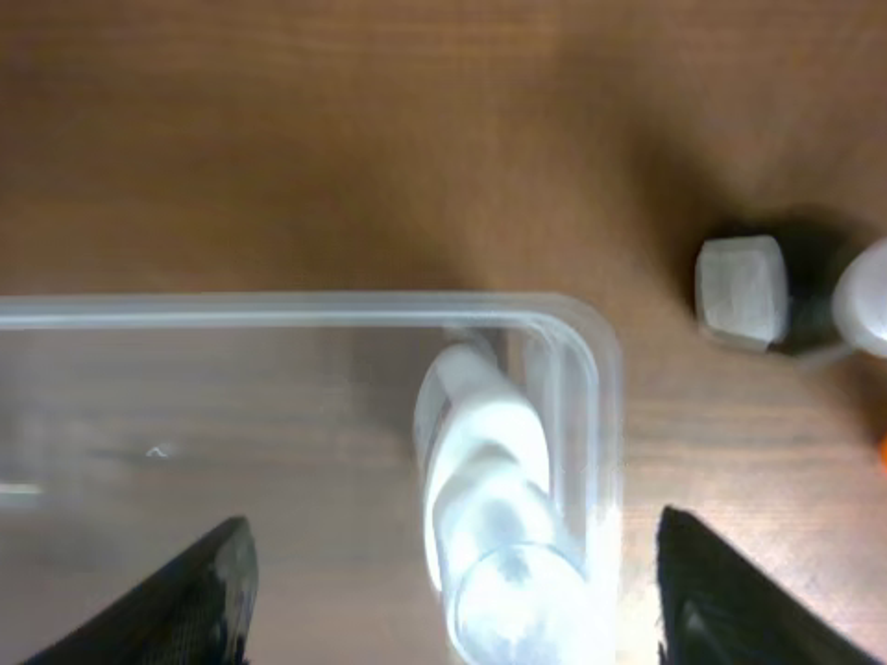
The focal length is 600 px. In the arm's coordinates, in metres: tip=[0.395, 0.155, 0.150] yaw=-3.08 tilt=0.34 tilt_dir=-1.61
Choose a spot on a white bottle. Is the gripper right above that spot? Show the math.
White bottle: at (501, 551)
Where the gripper would land: (423, 427)
Error right in the image ≈ 0.015 m
Error up in the image ≈ -0.012 m
Image right, in the arm's axes = (cos(yaw), sin(yaw)) = (cos(-3.08), sin(-3.08)) = (-0.998, -0.062)
Image up, in the arm's axes = (-sin(yaw), cos(yaw)) = (0.062, -0.998)
Move = error right × image right + error up × image up = 0.015 × (-0.998, -0.062) + (-0.012) × (0.062, -0.998) = (-0.016, 0.011) m
Target = tip + move = (0.395, 0.155) + (-0.016, 0.011) = (0.379, 0.166) m
Distance to move = √((-0.016)² + 0.011²) = 0.019 m
Lined up (within 0.02 m)? 0.019 < 0.02, so yes
